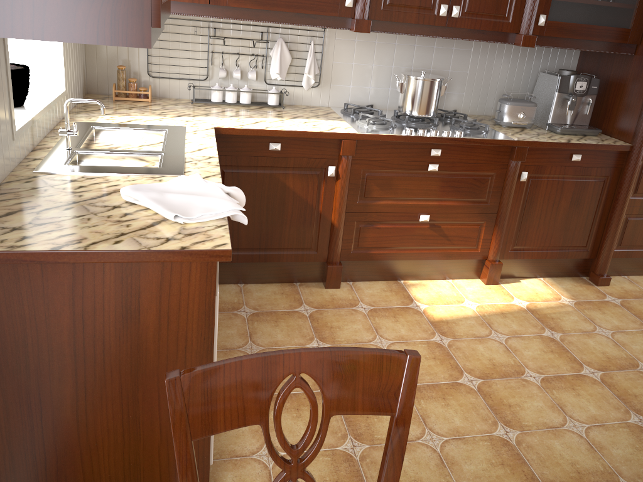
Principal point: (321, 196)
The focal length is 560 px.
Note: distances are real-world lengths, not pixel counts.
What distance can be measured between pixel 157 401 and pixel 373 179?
1579 mm

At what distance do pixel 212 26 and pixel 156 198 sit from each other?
1637 mm

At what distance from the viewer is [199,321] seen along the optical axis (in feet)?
4.45

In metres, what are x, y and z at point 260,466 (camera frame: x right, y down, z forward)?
(-0.19, 0.84, 1.73)

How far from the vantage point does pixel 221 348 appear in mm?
2270

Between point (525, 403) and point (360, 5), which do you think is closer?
point (525, 403)

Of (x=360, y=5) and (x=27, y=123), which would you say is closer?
(x=27, y=123)

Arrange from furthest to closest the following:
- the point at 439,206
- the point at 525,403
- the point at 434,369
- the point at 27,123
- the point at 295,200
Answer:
the point at 439,206 → the point at 295,200 → the point at 434,369 → the point at 525,403 → the point at 27,123

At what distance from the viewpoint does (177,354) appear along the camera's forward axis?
1376 millimetres

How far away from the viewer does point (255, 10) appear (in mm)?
2448

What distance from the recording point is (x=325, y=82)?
121 inches

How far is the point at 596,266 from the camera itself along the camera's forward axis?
3.15 m

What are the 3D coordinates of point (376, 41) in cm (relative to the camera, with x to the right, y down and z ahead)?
(30, -85, 306)

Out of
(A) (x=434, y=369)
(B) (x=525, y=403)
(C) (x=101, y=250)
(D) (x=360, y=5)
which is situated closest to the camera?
(C) (x=101, y=250)

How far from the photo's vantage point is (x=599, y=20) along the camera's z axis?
2.80 meters

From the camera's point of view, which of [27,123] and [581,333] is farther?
[581,333]

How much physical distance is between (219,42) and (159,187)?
1.55 m

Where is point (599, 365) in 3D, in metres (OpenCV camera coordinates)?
(1.21, 0.73, 2.41)

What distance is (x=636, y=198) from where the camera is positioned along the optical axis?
310cm

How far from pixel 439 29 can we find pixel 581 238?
1440mm

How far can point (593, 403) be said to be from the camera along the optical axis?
7.11 ft

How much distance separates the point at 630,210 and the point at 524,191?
703mm

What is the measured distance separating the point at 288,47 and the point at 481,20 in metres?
0.99
